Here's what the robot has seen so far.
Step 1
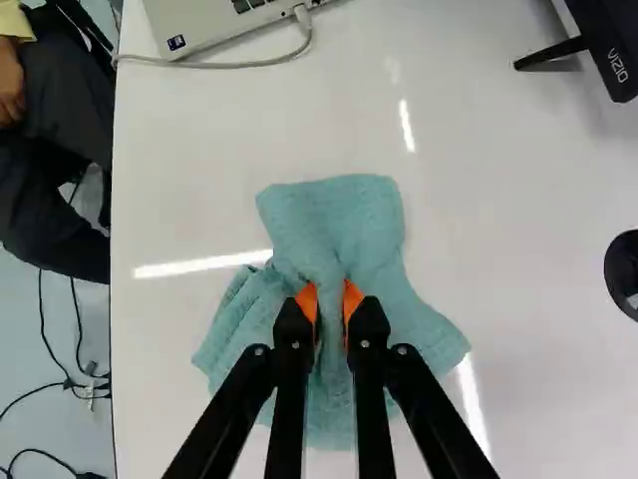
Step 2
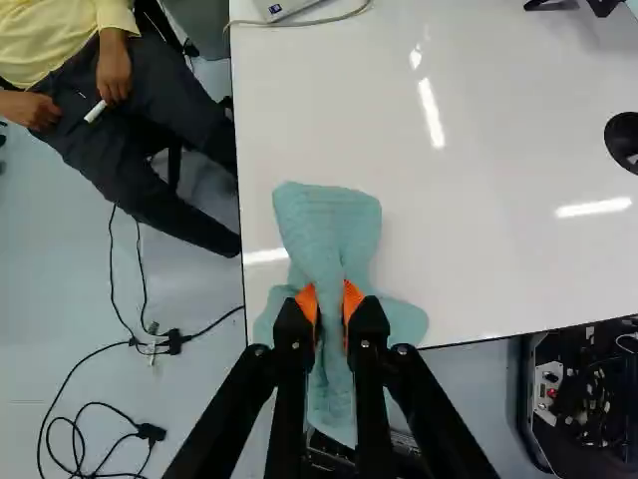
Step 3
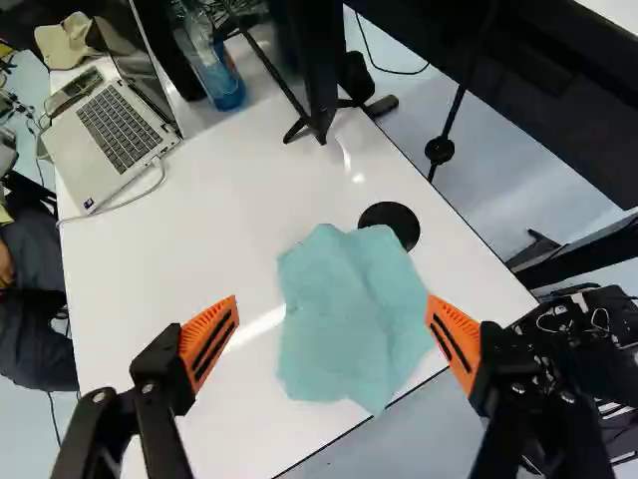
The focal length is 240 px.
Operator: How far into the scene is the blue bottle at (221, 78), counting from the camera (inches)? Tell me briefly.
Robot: Estimated at 16.9 inches.
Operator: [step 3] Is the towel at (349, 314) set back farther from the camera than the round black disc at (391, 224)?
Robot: No.
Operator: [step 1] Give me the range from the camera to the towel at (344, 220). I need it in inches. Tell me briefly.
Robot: 7.8 inches, roughly.
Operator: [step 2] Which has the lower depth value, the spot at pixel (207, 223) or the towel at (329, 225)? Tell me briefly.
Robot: The towel at (329, 225) is closest.
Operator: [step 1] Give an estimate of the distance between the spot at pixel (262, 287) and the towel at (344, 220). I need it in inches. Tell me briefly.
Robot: Somewhere around 3.4 inches.
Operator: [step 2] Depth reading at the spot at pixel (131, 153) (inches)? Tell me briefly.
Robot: Depth: 26.8 inches.
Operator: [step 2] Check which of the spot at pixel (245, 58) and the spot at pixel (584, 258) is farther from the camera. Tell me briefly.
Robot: Looks like the spot at pixel (245, 58).
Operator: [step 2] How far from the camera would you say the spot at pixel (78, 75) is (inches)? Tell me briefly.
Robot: I'd say 24.4 inches.
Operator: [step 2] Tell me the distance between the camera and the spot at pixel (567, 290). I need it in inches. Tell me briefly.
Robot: About 9.2 inches from the camera.
